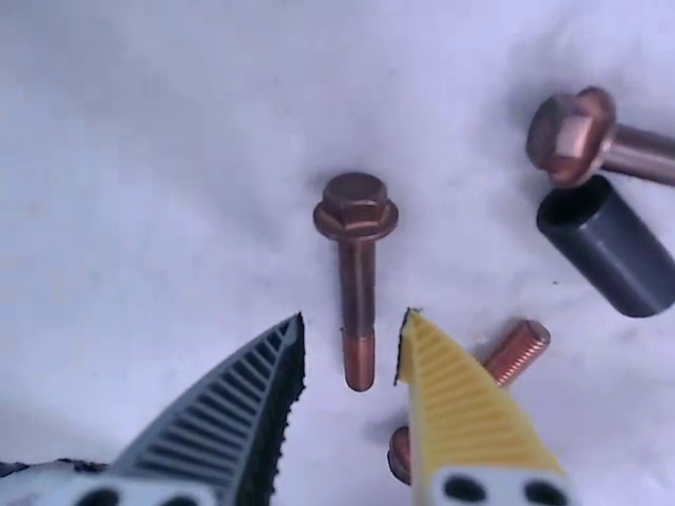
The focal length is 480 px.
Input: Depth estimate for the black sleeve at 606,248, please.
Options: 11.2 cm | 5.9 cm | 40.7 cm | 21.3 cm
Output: 11.2 cm
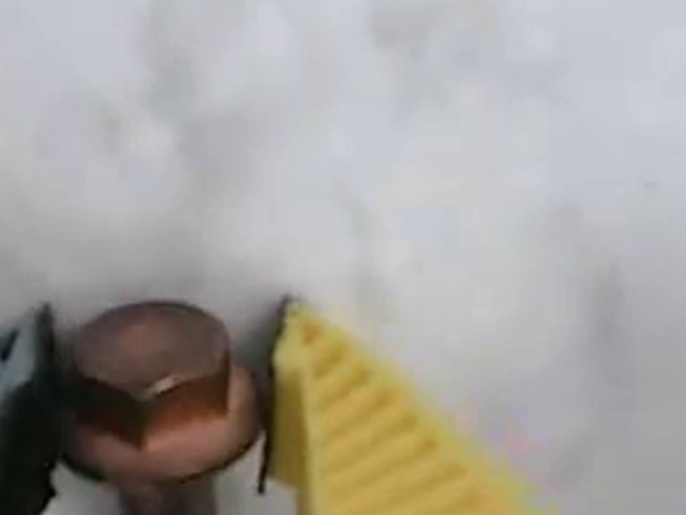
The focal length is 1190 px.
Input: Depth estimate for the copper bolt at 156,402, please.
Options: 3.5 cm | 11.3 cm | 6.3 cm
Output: 11.3 cm
